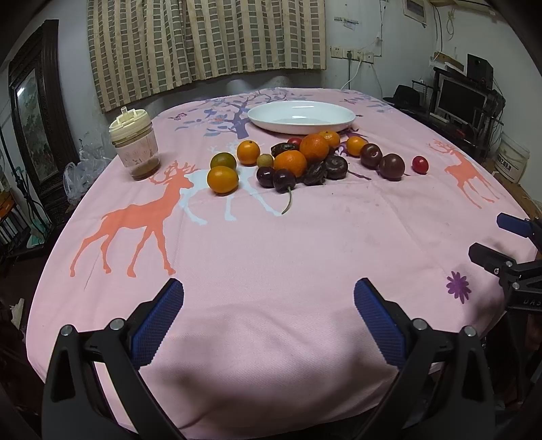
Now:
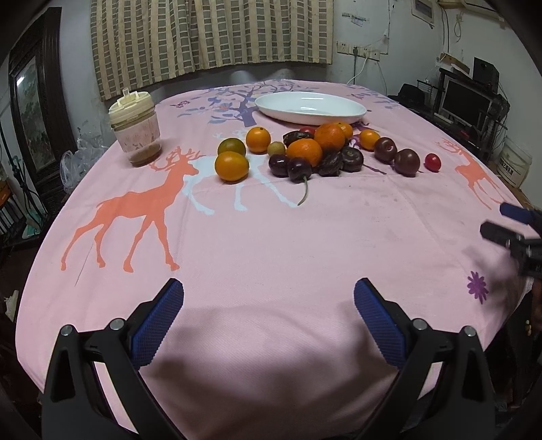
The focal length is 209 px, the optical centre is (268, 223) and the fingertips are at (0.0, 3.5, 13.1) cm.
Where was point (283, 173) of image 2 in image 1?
[269, 184]
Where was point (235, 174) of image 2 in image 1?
[226, 187]
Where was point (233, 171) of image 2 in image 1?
[223, 184]
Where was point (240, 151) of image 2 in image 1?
[230, 164]
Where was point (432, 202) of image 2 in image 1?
[416, 205]
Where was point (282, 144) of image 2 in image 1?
[270, 156]
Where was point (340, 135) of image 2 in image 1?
[323, 145]
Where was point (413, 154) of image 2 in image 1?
[397, 158]
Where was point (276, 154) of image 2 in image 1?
[264, 166]
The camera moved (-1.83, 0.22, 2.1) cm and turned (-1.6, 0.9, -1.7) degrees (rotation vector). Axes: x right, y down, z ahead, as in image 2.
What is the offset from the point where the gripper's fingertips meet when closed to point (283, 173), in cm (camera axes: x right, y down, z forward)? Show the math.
In image 1: (269, 184)
Lens distortion: small
Without the rotation = (269, 184) rotated by (1.6, -0.9, 1.7) degrees = (267, 178)
Parallax in x = 267 - 283 = -16 px
Pixels from centre = 267 - 268 = -1 px
Depth = (focal length * move right - pixels from centre * move ahead) / parallax = (209 * (-1.83) - (-1) * 2.1) / (-16) = (-382.47 - (-2.1)) / (-16) = -380.37 / (-16) = 23.8 cm
Right of the camera = (x - centre x) * depth / focal length = (283 - 268) * 23.8 / 209 = 1.7 cm
Down from the camera = (y - centre y) * depth / focal length = (173 - 223) * 23.8 / 209 = -5.7 cm
From the fingertips = (right, down, depth) - fingertips = (1.7, -5.7, 23.8) - (0.0, 3.5, 13.1) = (1.7, -9.2, 10.7) cm
Is that point where the fingertips would close? no
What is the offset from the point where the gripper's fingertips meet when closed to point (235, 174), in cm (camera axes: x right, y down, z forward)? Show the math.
In image 1: (226, 187)
Lens distortion: too large to triangulate
Estimated depth ~ 23.6 cm
Right of the camera = (x - centre x) * depth / focal length = (235 - 268) * 23.6 / 209 = -3.7 cm
Down from the camera = (y - centre y) * depth / focal length = (174 - 223) * 23.6 / 209 = -5.5 cm
From the fingertips = (right, down, depth) - fingertips = (-3.7, -5.5, 23.6) - (0.0, 3.5, 13.1) = (-3.7, -9.0, 10.5) cm
Is that point where the fingertips would close? no
